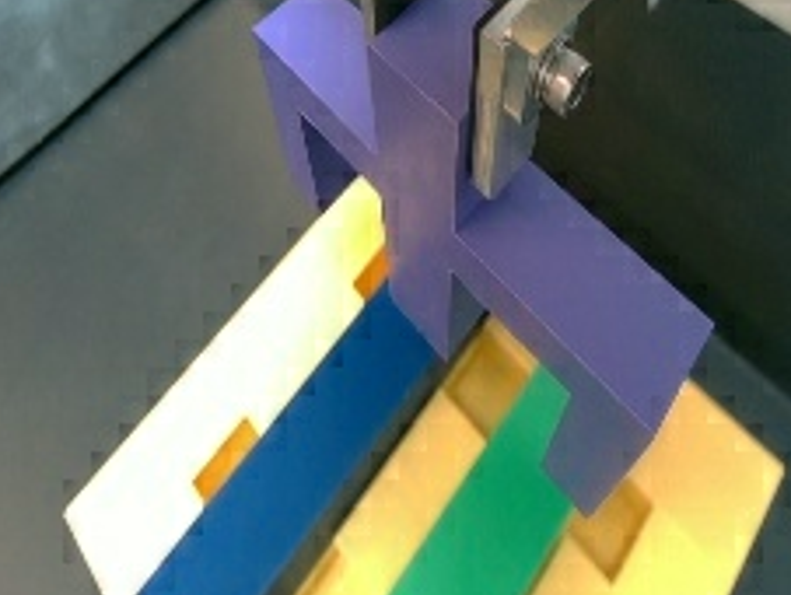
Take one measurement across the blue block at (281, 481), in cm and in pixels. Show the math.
Real size ≈ 3.8 cm
Opposite edges: (250, 457), (327, 517)
Size in the image = √((327 − 250)² + (517 − 457)²) = 98 px
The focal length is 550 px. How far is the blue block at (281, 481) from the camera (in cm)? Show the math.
Depth = focal length × real size / size in the image = 550 × 3.8 / 98 = 21.3 cm
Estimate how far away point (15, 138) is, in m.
0.398
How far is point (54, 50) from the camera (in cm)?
40.9
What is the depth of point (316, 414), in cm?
23.3
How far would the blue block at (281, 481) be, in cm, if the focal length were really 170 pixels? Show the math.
Depth = focal length × real size / size in the image = 170 × 3.8 / 98 = 6.6 cm
